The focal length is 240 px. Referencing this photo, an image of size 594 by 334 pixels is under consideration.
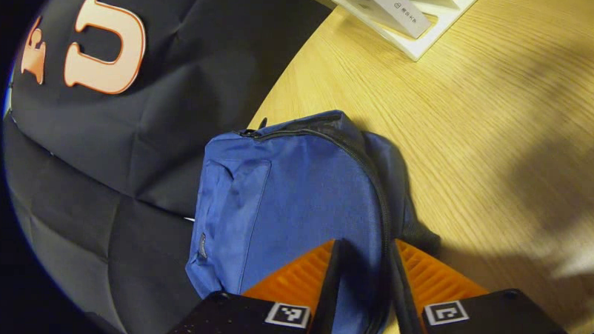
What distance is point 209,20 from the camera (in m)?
0.451

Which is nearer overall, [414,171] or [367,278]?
[367,278]

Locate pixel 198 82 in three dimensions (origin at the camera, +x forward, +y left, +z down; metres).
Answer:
(0.597, 0.297, -0.257)

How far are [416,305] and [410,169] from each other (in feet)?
0.476

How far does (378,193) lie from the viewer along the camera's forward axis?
157 millimetres

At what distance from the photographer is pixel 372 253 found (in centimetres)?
14.2

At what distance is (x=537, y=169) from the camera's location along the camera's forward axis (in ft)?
0.303

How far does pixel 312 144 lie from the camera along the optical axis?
0.229 meters

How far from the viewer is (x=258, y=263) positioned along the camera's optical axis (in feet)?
0.791

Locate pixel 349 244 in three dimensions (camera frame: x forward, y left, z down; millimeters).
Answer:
(158, -35, 64)

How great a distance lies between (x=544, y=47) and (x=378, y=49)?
9.25 inches

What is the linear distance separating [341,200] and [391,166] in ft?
0.174

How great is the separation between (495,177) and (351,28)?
0.416 meters

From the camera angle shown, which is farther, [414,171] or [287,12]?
[287,12]

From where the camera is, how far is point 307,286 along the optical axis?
0.321ft

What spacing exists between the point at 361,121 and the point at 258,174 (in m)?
0.149

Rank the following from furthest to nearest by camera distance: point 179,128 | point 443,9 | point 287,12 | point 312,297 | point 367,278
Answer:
point 179,128 → point 287,12 → point 443,9 → point 367,278 → point 312,297

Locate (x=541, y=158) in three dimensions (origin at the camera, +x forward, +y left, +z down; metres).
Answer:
(0.091, -0.154, -0.002)

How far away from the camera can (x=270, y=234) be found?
0.241 meters

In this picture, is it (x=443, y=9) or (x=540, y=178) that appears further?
(x=443, y=9)

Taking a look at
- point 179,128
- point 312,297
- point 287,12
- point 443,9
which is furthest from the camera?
point 179,128

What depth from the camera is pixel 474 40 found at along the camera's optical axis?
5.83 inches

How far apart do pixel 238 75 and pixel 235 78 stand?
14 mm
